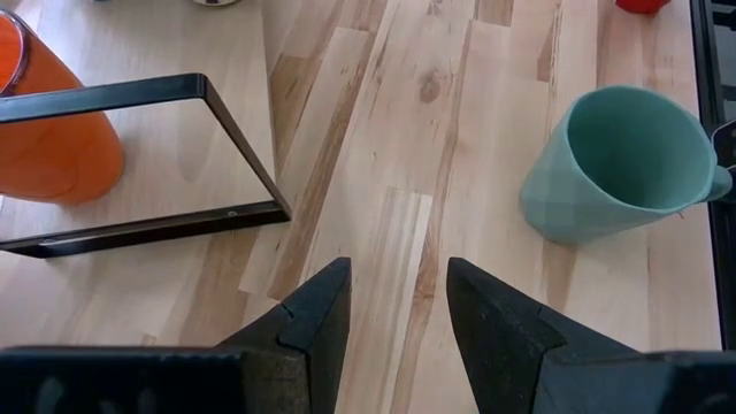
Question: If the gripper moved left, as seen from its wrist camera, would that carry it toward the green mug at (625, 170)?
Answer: no

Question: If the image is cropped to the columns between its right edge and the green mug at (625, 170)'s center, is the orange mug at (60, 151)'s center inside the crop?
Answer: no

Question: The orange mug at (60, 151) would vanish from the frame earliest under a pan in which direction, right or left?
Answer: right

